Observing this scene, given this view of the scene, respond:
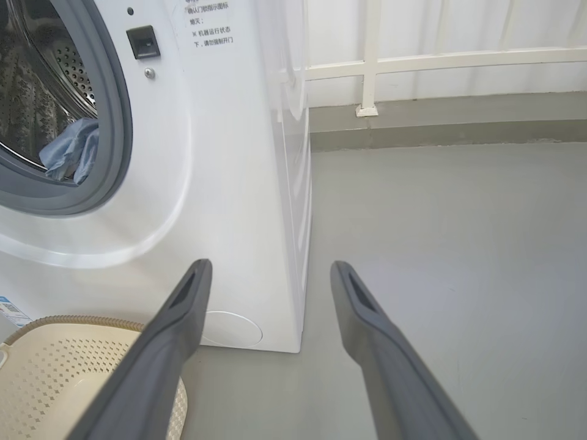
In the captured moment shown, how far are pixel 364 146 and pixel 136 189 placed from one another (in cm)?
82.7

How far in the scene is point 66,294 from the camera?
1.384 feet

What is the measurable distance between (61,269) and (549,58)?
1309 mm

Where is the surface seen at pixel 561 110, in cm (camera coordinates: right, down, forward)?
(84.1, -34.5, 99.5)

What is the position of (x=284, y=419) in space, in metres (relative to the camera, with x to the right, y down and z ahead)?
(-0.012, 0.277, 0.412)

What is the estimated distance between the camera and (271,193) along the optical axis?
27.7 cm

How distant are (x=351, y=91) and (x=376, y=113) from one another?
111 mm

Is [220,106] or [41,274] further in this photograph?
[41,274]

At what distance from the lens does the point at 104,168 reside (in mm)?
290

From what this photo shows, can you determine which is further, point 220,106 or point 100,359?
point 100,359

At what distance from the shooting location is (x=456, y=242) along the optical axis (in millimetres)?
666

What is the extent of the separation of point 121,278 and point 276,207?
254mm

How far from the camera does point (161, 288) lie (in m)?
0.387

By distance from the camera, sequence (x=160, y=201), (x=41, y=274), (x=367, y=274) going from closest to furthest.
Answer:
(x=160, y=201)
(x=41, y=274)
(x=367, y=274)

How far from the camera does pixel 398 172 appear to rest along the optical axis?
90.1cm

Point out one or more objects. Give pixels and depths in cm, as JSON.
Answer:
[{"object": "machine", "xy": [107, 292], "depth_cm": 40.8}, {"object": "white railing", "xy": [372, 62], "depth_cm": 91.0}]

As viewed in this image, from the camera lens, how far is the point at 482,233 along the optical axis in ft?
2.236

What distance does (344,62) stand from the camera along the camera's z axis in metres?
0.936
